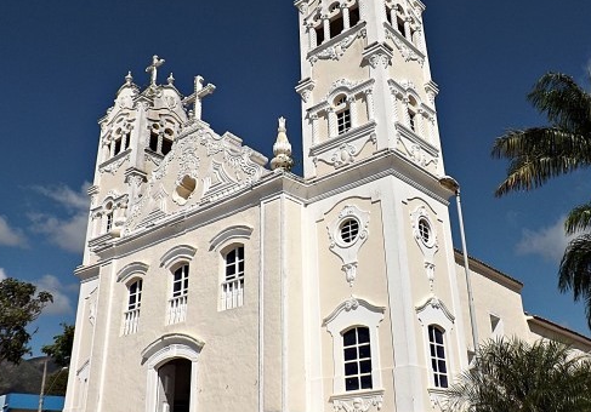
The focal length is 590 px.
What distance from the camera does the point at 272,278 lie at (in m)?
16.1

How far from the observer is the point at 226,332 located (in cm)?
1686

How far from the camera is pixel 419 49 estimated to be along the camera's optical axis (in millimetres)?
20533

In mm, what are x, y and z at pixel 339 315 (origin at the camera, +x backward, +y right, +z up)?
(-15583, 1163, -2916)

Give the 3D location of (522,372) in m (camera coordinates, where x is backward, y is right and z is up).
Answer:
(-10.77, 4.20, -3.09)

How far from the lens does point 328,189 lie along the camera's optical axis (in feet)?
57.1

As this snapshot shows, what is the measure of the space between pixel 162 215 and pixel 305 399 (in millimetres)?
9111

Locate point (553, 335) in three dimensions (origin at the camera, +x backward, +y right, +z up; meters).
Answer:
(-28.32, 12.62, -6.31)

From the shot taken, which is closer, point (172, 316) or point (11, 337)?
point (172, 316)

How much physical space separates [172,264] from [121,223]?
4813 mm

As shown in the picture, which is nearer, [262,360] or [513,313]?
[262,360]

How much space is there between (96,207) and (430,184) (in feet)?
54.6

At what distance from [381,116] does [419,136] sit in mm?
1728

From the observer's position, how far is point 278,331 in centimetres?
1538

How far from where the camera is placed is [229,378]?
16249 millimetres

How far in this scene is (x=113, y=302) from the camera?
69.8ft

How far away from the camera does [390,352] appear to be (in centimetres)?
1430

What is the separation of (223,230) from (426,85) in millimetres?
8416

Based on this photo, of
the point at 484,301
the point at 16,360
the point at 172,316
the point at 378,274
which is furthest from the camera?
the point at 16,360

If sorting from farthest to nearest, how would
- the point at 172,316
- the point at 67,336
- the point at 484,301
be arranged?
the point at 67,336, the point at 484,301, the point at 172,316

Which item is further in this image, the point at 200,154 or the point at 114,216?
the point at 114,216

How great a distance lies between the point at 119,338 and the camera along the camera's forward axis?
20.2 metres

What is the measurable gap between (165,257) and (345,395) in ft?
26.8
